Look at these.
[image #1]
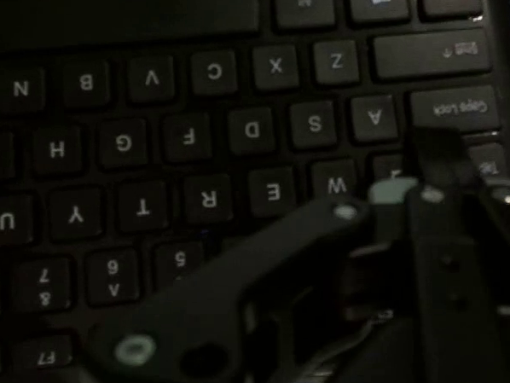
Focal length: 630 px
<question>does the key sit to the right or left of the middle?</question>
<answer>left</answer>
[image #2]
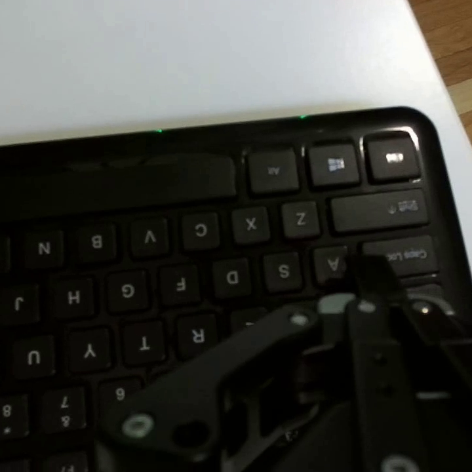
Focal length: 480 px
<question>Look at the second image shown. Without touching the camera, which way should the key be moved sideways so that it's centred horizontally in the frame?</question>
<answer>right</answer>
